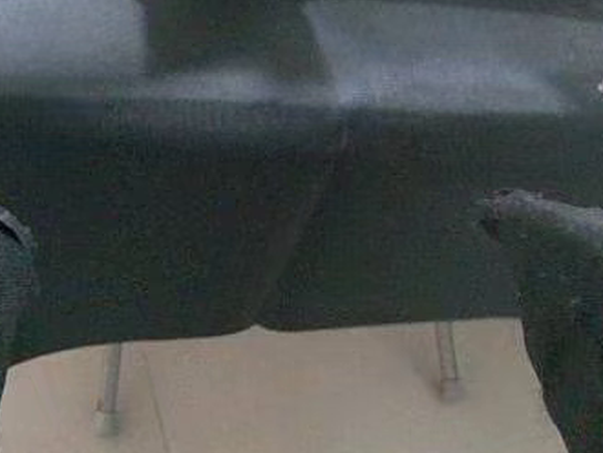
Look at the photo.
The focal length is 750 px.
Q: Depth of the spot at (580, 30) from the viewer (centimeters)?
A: 27.5
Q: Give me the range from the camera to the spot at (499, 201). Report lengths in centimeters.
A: 10.9
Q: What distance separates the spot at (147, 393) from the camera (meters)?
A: 0.860
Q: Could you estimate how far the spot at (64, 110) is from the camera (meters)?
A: 0.195
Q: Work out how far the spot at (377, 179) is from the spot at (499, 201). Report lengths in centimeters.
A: 13.6
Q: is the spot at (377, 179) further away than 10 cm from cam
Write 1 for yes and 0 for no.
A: 1
